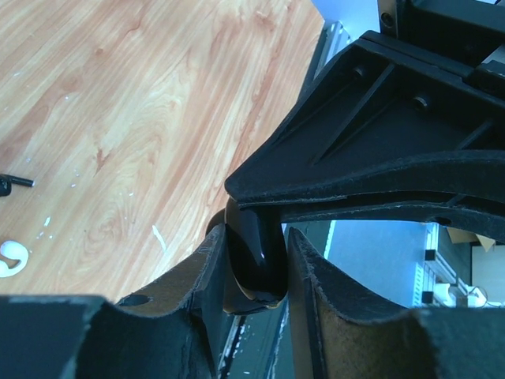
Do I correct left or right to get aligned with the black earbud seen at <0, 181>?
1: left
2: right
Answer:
1
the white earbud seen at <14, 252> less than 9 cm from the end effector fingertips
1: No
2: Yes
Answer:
1
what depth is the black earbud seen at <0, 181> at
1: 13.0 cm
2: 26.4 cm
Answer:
2
